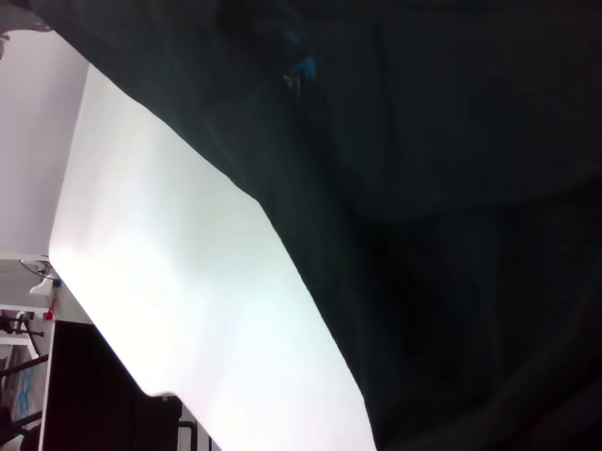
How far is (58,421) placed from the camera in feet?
2.200

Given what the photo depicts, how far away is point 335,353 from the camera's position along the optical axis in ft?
0.946

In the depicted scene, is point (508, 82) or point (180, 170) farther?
point (180, 170)

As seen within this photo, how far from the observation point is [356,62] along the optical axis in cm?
29.7

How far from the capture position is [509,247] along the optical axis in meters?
0.223

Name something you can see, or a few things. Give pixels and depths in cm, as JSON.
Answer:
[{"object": "label", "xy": [303, 69], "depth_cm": 33.4}]

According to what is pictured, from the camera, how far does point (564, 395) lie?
205mm

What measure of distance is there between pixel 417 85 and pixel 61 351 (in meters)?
0.597

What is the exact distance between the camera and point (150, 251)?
50.0 cm

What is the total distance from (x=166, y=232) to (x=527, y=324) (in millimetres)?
332

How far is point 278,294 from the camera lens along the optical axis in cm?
33.6

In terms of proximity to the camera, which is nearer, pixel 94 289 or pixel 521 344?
pixel 521 344

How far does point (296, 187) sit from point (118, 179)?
34.9cm

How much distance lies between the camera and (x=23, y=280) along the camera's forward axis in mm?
3448

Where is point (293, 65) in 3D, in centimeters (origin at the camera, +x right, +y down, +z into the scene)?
(-0.8, -9.7, 34.2)

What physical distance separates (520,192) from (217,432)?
0.803ft

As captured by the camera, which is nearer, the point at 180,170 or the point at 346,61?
the point at 346,61

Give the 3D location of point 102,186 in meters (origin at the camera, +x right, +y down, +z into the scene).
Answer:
(-0.228, -0.045, 0.640)
